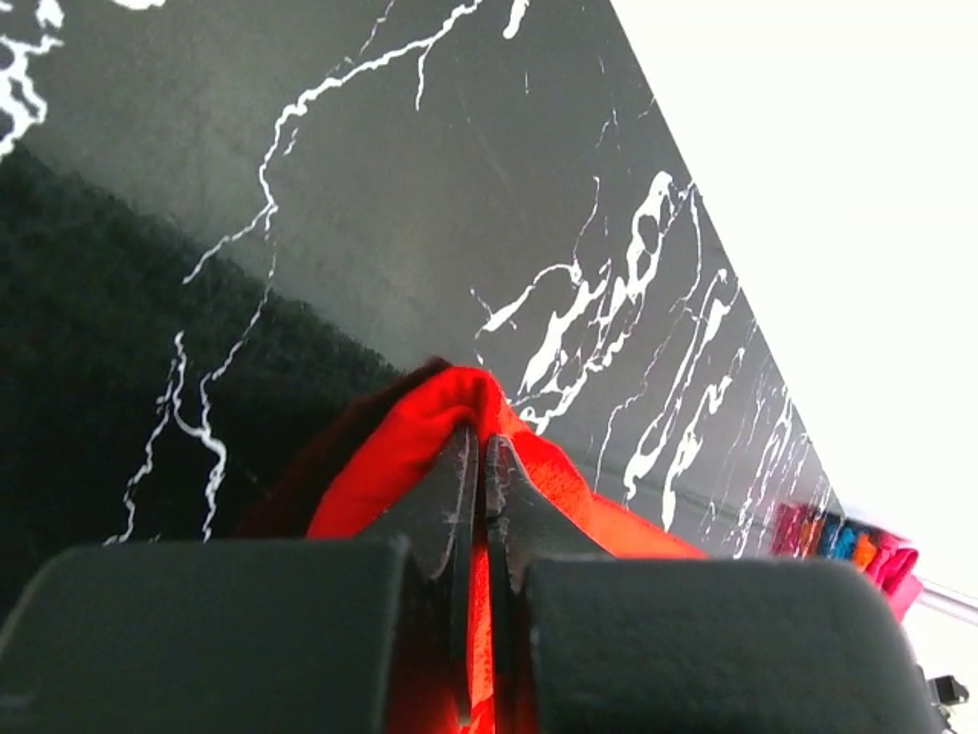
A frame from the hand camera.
quick check: the red cloth at pixel (395,457) left or right of the tool tip
a) right
b) left

b) left

